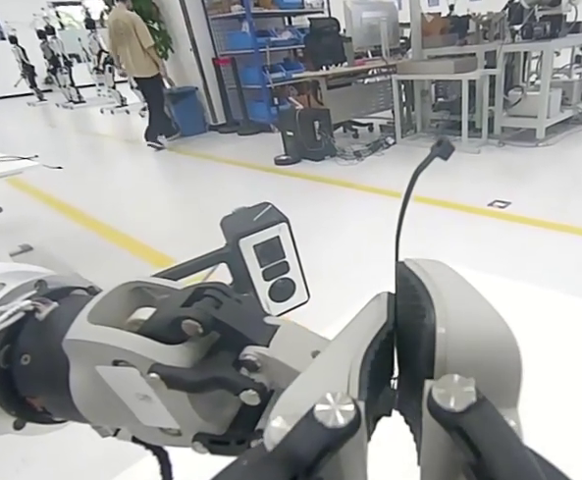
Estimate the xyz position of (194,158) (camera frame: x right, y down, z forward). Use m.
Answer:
(-0.858, -0.761, 4.747)

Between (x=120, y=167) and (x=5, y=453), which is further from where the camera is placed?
(x=120, y=167)

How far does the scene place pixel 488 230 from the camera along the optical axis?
228.1 centimetres

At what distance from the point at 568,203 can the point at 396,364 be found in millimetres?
2815

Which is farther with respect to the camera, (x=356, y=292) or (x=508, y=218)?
(x=508, y=218)

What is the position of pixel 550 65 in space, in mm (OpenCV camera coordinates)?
(2172, -1464, 3420)

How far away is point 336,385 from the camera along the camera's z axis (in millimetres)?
86

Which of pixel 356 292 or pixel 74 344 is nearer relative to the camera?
pixel 74 344

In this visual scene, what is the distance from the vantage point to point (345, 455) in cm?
7.5

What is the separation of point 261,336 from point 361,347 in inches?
3.01

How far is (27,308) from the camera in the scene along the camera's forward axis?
0.21 meters

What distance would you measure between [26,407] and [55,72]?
7397 millimetres

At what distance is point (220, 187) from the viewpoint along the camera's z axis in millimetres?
3739

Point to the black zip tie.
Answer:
(400,226)

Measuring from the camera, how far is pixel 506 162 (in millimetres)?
3265

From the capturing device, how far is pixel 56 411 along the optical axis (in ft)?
0.68

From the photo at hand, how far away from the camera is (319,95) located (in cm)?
426.8

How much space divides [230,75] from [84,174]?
1890mm
